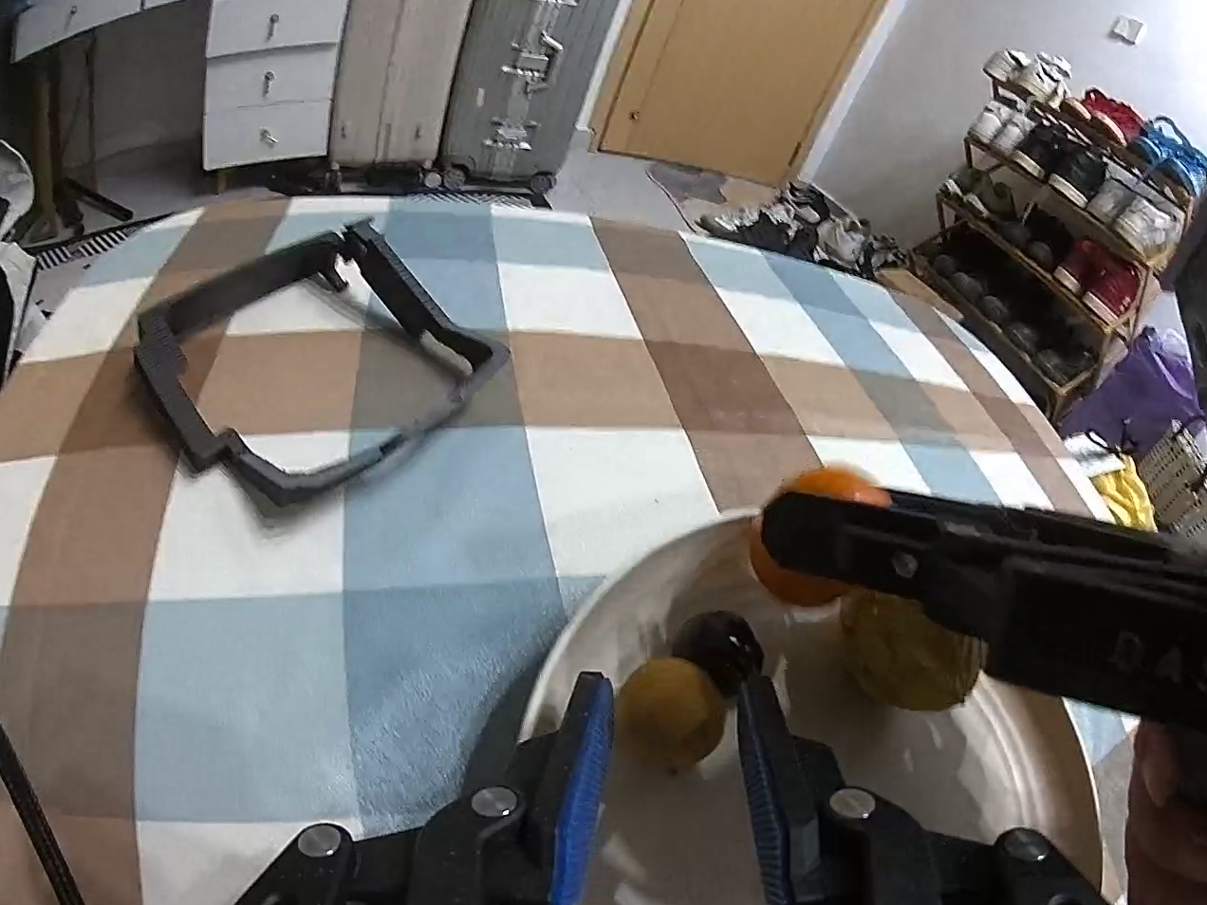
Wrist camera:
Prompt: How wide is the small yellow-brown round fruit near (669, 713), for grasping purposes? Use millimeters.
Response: 28 mm

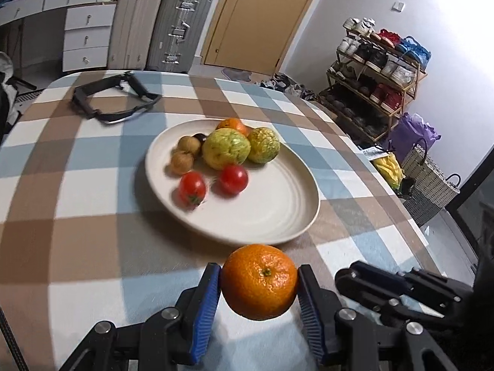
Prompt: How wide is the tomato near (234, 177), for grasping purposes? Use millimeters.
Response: 30 mm

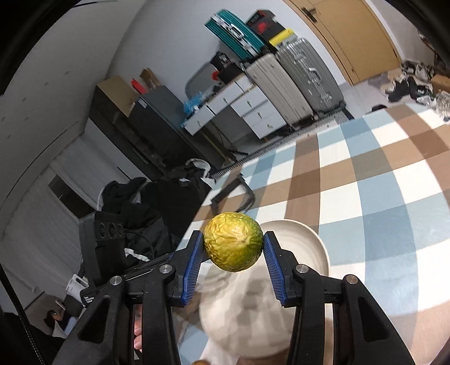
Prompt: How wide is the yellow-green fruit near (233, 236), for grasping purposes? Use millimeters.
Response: 39 mm

